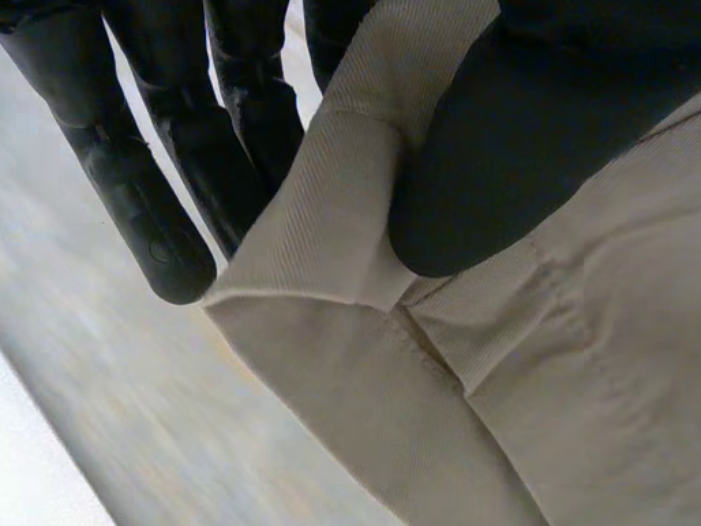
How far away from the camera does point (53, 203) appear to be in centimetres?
70.8

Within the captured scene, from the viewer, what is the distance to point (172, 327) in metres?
0.626

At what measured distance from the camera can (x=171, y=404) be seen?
0.604m

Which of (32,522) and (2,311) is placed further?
(2,311)

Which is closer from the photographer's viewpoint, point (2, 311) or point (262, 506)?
point (262, 506)

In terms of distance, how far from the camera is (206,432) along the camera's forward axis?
0.588 meters

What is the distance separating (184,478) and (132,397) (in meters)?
0.117

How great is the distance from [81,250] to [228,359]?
0.850ft

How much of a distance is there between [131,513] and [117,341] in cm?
20.1

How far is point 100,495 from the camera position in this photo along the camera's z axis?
59.6cm

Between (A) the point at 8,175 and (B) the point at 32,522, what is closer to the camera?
(B) the point at 32,522

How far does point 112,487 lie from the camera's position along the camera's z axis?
23.44 inches

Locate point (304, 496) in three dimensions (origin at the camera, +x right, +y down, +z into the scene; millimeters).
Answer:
(-48, 247, 550)

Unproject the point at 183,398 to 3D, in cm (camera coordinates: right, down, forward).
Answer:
(-19.3, 15.7, 60.3)

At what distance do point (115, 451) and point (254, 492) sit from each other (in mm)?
181

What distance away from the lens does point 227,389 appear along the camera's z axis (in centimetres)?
59.5

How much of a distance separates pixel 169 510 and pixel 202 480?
2.04 inches

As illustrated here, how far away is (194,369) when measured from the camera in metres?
0.608

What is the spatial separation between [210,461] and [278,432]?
8.6 centimetres

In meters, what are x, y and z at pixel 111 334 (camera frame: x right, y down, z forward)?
(-0.296, 0.089, 0.643)

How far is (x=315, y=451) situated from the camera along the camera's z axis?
558mm
